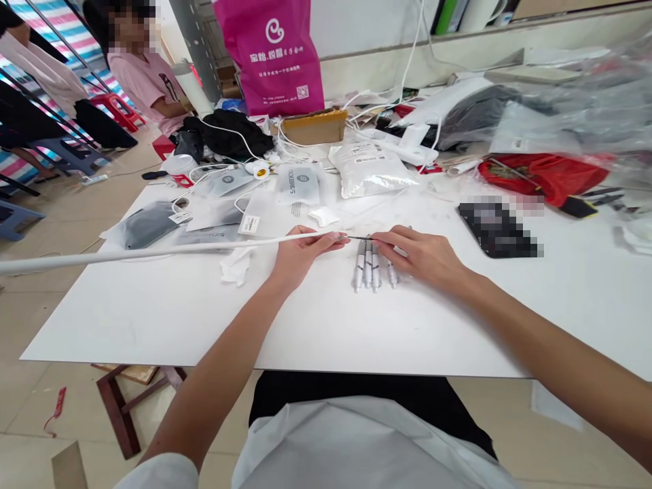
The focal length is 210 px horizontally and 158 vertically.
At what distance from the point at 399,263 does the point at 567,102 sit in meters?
0.71

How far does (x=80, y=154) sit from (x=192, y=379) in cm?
325.2

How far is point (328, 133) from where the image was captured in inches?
26.14

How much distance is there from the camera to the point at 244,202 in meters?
0.47

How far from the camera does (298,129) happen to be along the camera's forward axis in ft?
2.07

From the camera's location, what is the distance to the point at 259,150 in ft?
2.00

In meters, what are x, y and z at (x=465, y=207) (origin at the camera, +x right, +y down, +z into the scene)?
(0.286, -0.101, 0.484)

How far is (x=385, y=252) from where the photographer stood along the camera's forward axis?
0.36 m

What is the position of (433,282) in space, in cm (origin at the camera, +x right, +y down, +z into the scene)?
(16.1, 7.8, 34.6)

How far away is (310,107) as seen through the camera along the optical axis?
78.4 centimetres

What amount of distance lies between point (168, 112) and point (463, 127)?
1.43 m

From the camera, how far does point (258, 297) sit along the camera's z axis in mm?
305

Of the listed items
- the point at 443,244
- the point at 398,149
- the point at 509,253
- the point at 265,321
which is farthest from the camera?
the point at 398,149

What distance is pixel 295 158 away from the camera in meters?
0.60

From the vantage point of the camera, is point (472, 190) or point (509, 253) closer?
point (509, 253)

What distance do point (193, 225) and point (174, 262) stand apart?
118mm

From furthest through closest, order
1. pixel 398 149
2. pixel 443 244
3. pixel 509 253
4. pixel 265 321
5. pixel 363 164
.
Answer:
pixel 398 149 → pixel 363 164 → pixel 509 253 → pixel 443 244 → pixel 265 321

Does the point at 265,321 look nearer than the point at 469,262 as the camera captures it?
Yes

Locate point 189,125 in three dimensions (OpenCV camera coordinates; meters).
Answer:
(-0.397, -0.453, 0.578)

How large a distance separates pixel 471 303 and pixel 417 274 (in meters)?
0.08

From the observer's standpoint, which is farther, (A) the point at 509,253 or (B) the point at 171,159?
(B) the point at 171,159

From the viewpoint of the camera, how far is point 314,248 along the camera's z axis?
13.19 inches

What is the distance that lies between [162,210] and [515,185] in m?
0.81
